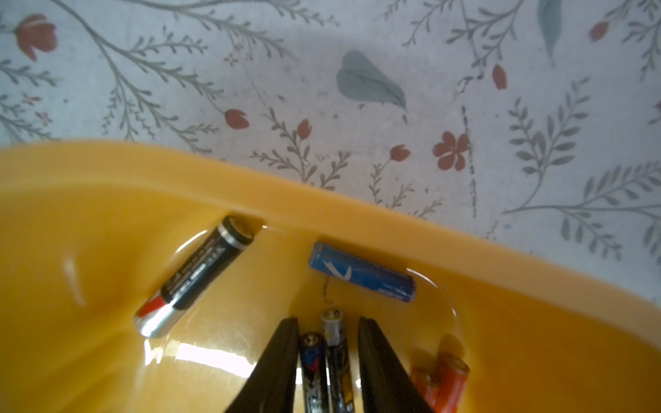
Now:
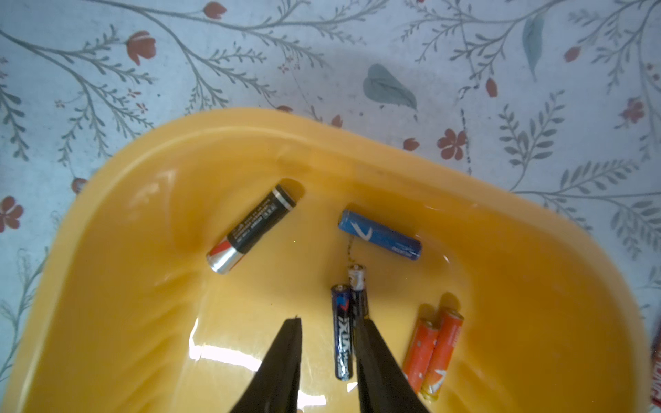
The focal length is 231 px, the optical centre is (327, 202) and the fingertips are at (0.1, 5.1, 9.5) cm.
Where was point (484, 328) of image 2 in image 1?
[497, 387]
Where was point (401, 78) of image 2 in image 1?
[385, 68]
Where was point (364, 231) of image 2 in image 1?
[341, 271]
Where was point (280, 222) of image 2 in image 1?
[231, 264]
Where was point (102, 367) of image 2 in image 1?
out of view
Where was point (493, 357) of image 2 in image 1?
out of view
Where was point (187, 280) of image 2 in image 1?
[113, 344]
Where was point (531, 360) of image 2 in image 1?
out of view
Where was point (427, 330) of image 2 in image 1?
[424, 387]
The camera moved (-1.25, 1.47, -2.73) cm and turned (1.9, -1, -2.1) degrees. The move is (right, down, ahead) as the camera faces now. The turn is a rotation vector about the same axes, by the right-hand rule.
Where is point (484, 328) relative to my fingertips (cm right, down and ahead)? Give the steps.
In image 1: (497, 387)
Lens distortion: small
Without the rotation = (497, 387) rotated by (-1.9, 1, 2.1) degrees = (501, 409)
Parallax in y = 409 - 328 = 81 px
Pixels from centre = 409 - 202 = 207 px
Depth = (focal length * move down - pixels from centre * move ahead) / parallax = (231 * 1.47 - 207 * (-2.73)) / 81 = (339.57 - (-565.11)) / 81 = 904.68 / 81 = 11.2 cm
Right of the camera ≈ 7.6 cm
Down from the camera ≈ 5.7 cm
From the fingertips = (right, down, depth) - fingertips = (7.6, 5.7, 11.2) - (0.1, 5.1, 9.5) = (7.5, 0.6, 1.7) cm
Is that point where the fingertips would close? no
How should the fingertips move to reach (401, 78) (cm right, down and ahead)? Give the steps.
In image 1: (385, 68)
Lens distortion: small
Without the rotation = (385, 68) rotated by (-1.9, 1, 2.1) degrees = (393, 80)
Parallax in x = 393 - 401 = -8 px, too small to triangulate
Depth ≈ 12.8 cm
Right of the camera ≈ 4.1 cm
Down from the camera ≈ -6.4 cm
From the fingertips = (right, down, depth) - fingertips = (4.1, -6.4, 12.8) - (0.1, 5.1, 9.5) = (4.0, -11.5, 3.3) cm
Is that point where the fingertips would close? no
